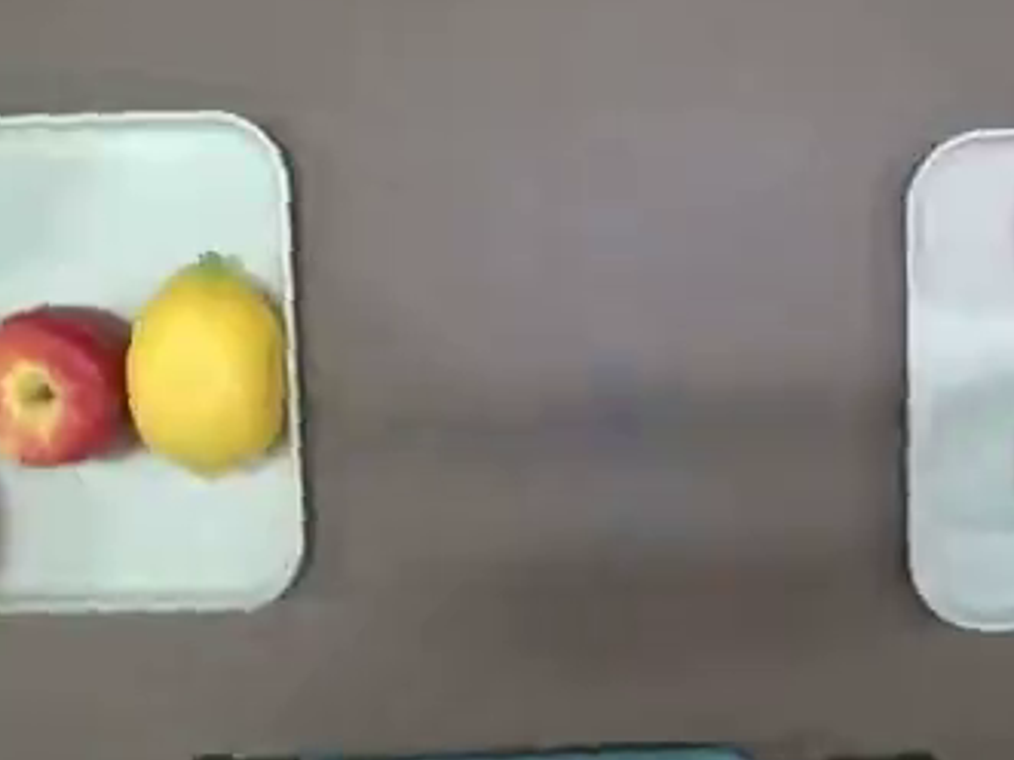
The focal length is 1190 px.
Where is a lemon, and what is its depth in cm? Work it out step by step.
Location: (203, 360)
Endpoints: (206, 258), (206, 473)
Span in pixels = 473 - 258 = 215 px
Actual span ~ 8.9 cm
Depth = focal length * actual span / span in pixels = 1190 * 8.9 / 215 = 49.3 cm
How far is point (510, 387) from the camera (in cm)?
52.9
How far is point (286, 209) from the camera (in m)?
0.52
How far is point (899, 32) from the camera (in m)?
0.51
